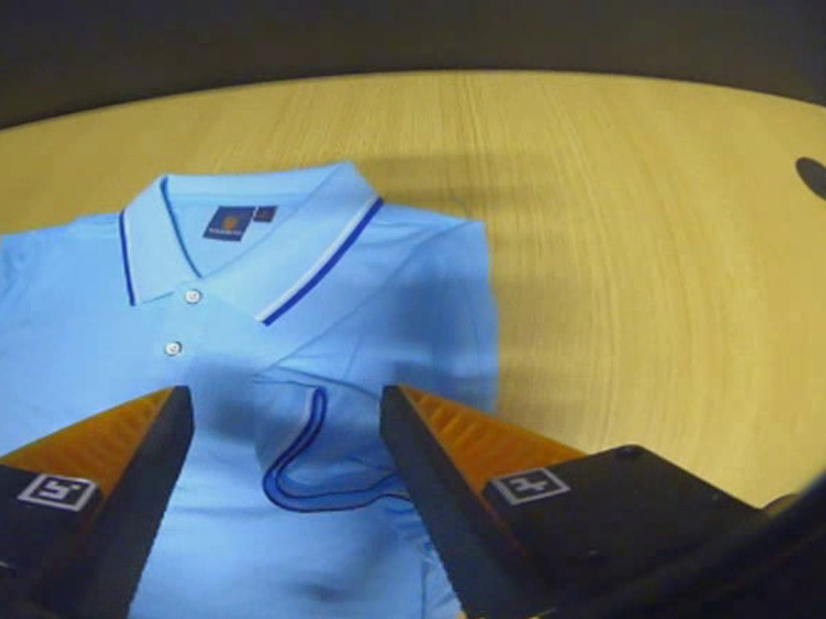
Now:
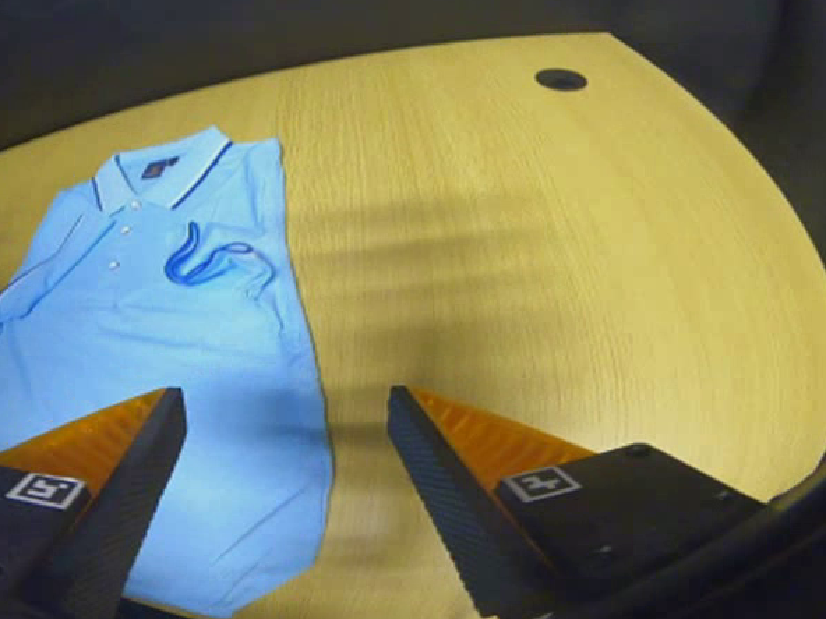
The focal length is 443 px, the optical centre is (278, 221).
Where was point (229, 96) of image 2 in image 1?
[355, 99]
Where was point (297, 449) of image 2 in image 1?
out of view
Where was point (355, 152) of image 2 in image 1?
[595, 269]
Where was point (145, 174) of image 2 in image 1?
[212, 229]
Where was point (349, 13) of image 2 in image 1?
[566, 7]
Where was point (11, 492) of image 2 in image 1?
on the gripper
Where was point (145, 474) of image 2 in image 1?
on the gripper
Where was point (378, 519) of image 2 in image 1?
out of view
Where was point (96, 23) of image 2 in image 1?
out of view
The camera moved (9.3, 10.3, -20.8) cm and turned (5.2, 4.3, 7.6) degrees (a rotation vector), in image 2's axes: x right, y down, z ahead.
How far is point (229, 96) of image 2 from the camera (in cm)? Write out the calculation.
Same point in image 1: (355, 99)
Lens distortion: too large to triangulate
Estimated depth ~ 59.4 cm
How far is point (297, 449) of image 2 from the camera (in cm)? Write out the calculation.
Same point in image 1: out of view, so can't triangulate
Estimated depth ~ 24.8 cm
